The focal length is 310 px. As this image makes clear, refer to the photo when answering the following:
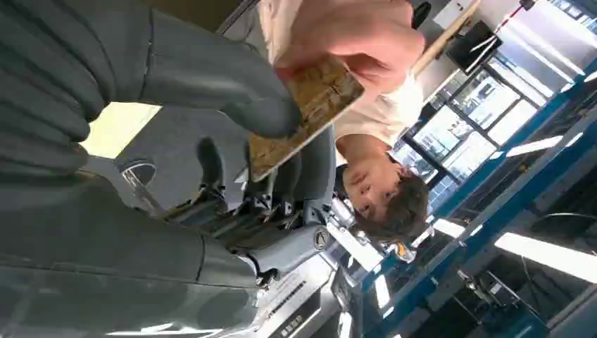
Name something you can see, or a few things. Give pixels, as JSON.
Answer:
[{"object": "card", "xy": [310, 106]}]

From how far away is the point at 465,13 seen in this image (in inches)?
97.16

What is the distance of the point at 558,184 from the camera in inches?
131.52

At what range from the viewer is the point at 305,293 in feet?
16.547

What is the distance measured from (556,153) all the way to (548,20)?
89.86 inches

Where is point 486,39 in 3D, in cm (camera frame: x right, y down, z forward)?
(169.0, -118.5, 271.6)

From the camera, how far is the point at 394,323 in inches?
136.54

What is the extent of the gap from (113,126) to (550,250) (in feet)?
9.722

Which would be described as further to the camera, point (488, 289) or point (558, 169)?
point (558, 169)

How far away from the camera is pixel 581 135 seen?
3.231 meters

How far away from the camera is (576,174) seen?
3.297 metres

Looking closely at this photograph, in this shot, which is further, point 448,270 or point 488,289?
point 448,270

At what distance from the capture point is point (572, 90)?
165.81 inches

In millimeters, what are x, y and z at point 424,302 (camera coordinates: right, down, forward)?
(1408, 1478, 3409)

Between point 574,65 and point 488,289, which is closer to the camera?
point 488,289

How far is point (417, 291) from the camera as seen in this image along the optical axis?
336.3cm

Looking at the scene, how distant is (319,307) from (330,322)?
0.961ft

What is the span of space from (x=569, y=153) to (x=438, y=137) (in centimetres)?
183.8
